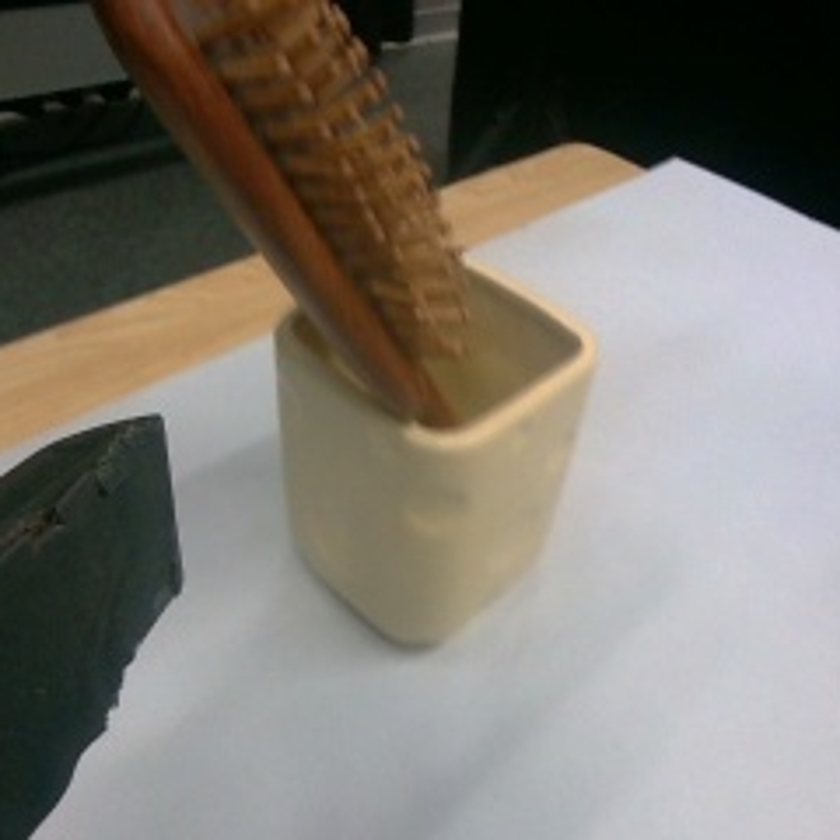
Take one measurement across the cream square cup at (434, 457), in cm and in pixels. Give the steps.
True size ≈ 9.8 cm
Endpoints: (286, 468), (572, 447)
Size in pixels = √((572 − 286)² + (468 − 447)²) = 287 px
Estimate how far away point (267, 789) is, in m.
0.240
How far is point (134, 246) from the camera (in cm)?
154.7
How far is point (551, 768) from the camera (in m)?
0.256
